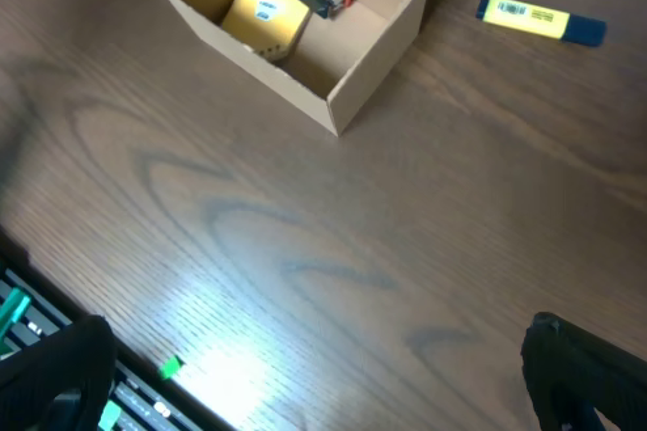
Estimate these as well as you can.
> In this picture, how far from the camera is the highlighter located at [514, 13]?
approx. 0.409 m
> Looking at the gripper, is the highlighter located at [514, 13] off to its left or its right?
right
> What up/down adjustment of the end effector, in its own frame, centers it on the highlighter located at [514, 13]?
up by 0.060 m
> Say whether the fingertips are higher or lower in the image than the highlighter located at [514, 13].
lower
